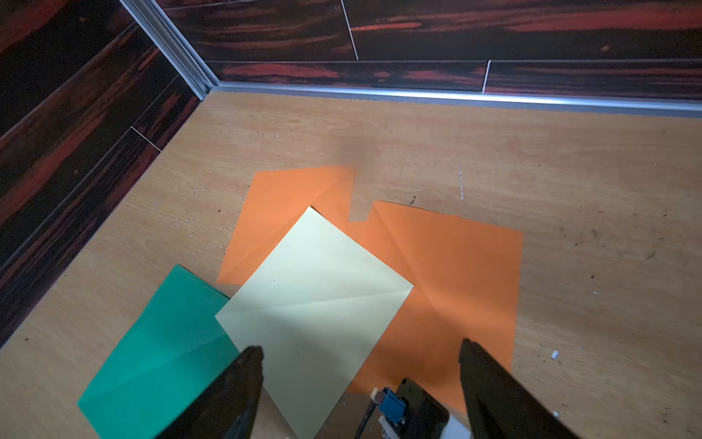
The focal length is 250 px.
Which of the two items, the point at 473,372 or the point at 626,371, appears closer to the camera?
the point at 473,372

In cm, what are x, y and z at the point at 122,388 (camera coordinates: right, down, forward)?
(-30.5, 20.8, 32.1)

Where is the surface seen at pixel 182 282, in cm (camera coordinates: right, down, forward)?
(-26.3, 9.2, 37.4)

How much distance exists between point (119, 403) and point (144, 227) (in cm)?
26.1

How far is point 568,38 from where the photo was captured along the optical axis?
1.070 feet

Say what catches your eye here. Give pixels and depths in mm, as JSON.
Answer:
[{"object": "green paper", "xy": [163, 349], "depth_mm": 331}]

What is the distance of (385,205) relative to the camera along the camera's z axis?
0.350 metres

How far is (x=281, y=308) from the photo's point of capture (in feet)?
1.041

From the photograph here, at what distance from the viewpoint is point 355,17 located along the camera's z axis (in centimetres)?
39.7

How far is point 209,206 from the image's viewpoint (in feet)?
1.426

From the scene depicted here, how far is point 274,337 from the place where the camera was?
11.95 inches

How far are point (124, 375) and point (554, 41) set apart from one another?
71.6 cm

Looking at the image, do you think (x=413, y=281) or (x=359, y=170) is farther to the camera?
(x=359, y=170)

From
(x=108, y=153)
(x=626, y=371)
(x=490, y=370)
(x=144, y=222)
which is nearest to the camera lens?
(x=490, y=370)

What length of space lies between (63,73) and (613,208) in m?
0.883

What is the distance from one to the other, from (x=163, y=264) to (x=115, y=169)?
1.039ft

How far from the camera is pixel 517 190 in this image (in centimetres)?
31.4

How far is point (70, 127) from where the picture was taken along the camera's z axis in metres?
0.474
